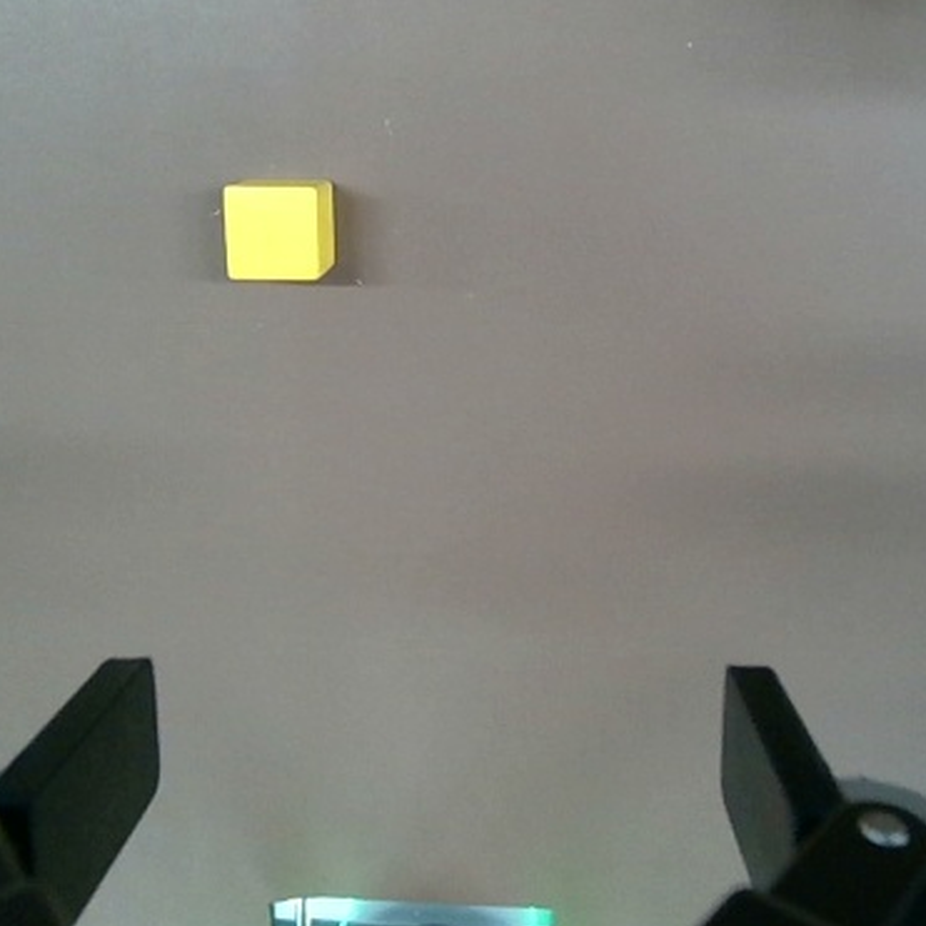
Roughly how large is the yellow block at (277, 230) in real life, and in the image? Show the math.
Physical size ≈ 5.6 cm
Opposite edges: (225, 230), (333, 230)
Apparent size = 333 − 225 = 108 px
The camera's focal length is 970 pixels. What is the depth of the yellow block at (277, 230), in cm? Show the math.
Depth = focal length × physical size ÷ apparent size = 970 × 5.6 ÷ 108 = 50.3 cm
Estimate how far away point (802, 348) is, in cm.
57.5
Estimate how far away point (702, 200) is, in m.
0.555
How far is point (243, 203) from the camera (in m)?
0.502
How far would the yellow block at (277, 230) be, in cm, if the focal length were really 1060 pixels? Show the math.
Depth = focal length × physical size ÷ apparent size = 1060 × 5.6 ÷ 108 = 55.0 cm
